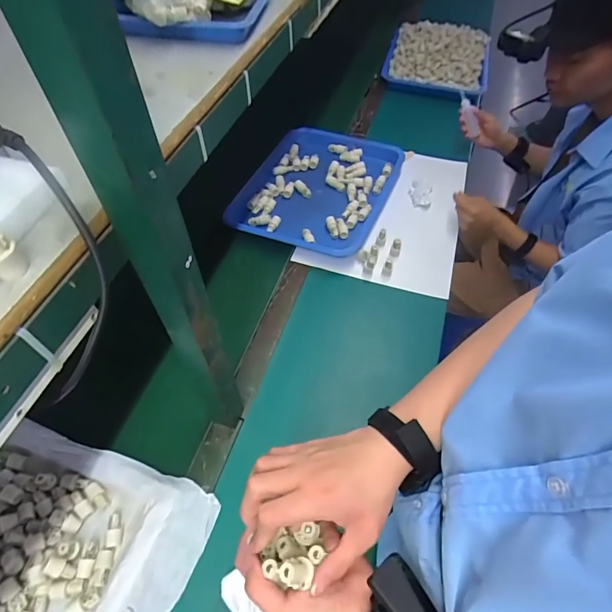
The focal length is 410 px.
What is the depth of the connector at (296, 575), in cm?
33.5
